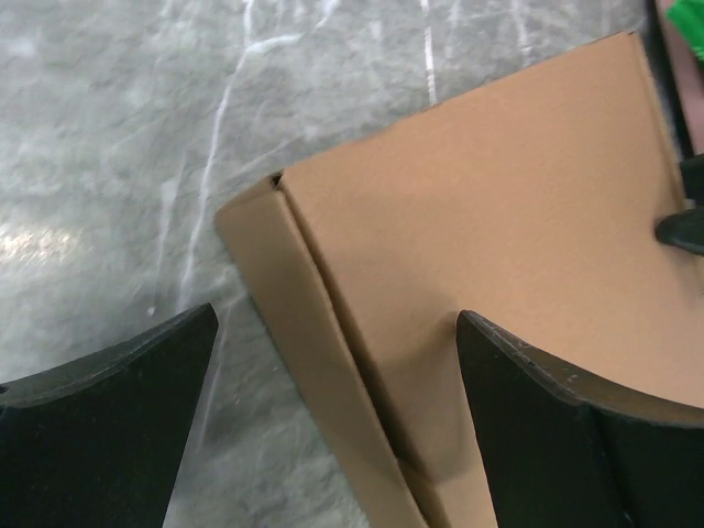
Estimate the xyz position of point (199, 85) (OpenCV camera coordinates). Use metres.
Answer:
(-0.063, -0.076, 0.178)

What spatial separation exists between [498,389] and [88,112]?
16.7 centimetres

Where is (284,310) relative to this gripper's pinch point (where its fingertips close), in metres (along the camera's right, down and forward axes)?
(-0.020, -0.001, 0.018)

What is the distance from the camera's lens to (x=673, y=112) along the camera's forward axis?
42.0 centimetres

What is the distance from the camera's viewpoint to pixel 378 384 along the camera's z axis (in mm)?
147

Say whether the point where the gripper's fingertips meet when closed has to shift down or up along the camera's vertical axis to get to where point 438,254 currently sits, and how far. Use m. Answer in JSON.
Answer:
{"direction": "up", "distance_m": 0.022}

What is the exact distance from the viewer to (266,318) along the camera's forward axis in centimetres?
18.4

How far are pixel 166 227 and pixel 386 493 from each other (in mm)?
138

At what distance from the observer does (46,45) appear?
0.494 feet

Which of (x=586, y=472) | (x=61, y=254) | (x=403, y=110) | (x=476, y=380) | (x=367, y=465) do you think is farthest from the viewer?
(x=403, y=110)

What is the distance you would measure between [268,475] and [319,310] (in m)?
0.089

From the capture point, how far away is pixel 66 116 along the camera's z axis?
153mm

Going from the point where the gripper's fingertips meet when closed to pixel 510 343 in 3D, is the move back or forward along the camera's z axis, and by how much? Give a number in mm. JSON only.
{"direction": "back", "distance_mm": 41}

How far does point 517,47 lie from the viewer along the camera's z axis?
0.294 m

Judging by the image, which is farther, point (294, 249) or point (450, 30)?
point (450, 30)

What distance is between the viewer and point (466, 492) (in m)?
0.162

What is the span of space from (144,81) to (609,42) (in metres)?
0.247

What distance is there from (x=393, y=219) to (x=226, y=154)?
8.1cm

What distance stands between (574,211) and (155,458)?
0.206m

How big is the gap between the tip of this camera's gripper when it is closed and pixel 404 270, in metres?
0.031

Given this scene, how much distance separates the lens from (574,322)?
20.6 centimetres

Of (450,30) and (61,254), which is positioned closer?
(61,254)

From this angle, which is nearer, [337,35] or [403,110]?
[337,35]

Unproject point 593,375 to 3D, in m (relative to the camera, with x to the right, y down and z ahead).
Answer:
(0.051, 0.023, 0.090)

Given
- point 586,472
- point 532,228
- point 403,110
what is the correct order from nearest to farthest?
point 586,472 → point 532,228 → point 403,110

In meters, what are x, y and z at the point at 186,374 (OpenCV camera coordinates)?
(-0.048, 0.031, 0.125)

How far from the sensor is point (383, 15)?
0.232m
